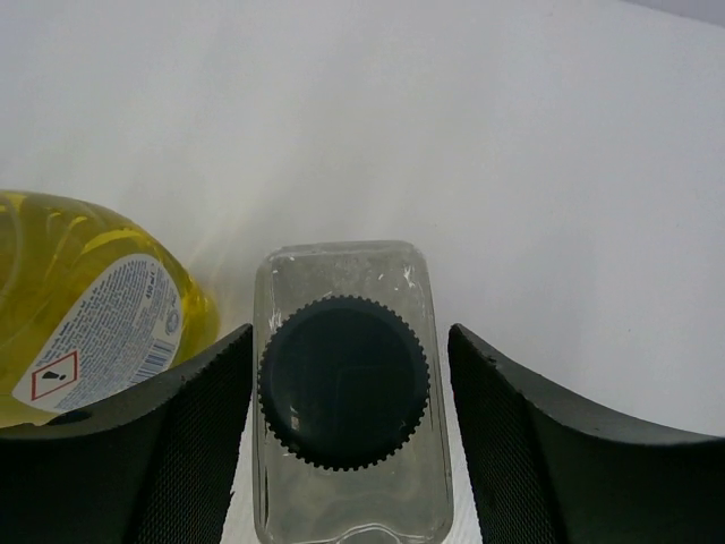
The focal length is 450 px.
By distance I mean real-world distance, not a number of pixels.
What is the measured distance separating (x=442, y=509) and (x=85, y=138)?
1.110 ft

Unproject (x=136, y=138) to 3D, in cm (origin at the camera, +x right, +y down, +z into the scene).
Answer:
(-16.0, -9.7, 31.2)

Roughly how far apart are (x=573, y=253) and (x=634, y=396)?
93mm

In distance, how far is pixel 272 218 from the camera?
294 millimetres

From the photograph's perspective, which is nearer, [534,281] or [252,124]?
[534,281]

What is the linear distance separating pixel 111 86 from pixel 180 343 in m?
0.221

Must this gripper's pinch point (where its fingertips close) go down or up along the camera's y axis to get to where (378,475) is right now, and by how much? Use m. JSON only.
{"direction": "down", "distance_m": 0.023}

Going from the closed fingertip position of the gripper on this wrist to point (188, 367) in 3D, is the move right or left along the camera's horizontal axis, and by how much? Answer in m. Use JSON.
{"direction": "left", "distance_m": 0.038}

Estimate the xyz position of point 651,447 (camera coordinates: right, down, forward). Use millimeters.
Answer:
(32, 19, 48)

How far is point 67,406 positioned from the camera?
17.3 cm

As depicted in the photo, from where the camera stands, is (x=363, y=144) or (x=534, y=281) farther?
(x=363, y=144)

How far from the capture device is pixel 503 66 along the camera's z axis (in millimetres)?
331

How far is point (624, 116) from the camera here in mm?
317

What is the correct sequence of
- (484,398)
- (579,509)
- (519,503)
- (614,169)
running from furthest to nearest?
(614,169)
(484,398)
(519,503)
(579,509)

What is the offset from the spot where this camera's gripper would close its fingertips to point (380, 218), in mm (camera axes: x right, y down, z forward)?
(15, -58, 144)

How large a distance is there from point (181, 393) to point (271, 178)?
0.233m

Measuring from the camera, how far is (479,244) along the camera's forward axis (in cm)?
28.8

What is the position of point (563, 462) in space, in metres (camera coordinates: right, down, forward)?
(0.030, 0.028, 0.065)

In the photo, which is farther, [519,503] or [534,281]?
[534,281]

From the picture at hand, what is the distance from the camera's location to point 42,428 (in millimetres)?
68

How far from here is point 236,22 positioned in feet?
1.130

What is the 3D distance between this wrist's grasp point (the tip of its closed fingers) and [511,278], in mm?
165

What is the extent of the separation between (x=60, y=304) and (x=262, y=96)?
0.229m

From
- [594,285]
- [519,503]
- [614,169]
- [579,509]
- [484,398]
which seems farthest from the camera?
[614,169]

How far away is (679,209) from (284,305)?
12.06 inches

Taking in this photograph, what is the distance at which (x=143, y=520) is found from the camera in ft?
0.233

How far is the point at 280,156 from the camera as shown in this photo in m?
0.308
